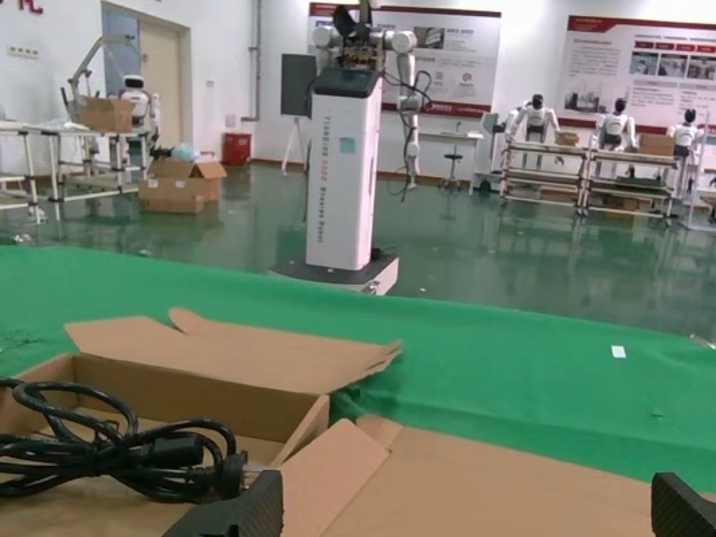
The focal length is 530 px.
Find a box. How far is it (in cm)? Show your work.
Position in the image: (104, 114)
Edge pixels: (106, 98), (106, 132)
Apparent size = 132 - 98 = 34 px
True size ≈ 30.4 cm
Distance = focal length × true size / apparent size = 530 × 30.4 / 34 = 473.9 cm
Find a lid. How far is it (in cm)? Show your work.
Position in the image: (294, 363)
Edge pixels: (69, 324), (377, 372)
Apparent size = √((377 - 69)² + (372 - 324)²) = 312 px
True size ≈ 32.7 cm
Distance = focal length × true size / apparent size = 530 × 32.7 / 312 = 55.5 cm
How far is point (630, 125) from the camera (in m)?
5.747
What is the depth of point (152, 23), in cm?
586.4
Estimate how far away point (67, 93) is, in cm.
508.3
